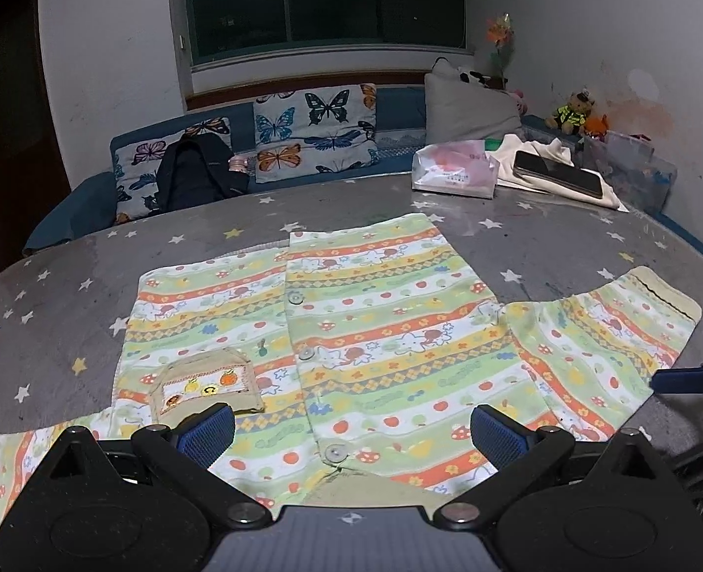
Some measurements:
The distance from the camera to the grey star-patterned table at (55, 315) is 33.3 cm.
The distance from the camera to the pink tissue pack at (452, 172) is 50.4 cm.
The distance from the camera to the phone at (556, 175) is 53.6 cm.
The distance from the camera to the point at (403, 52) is 222.5 cm.
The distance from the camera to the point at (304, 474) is 18.5 cm.
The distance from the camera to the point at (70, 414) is 21.8 cm.
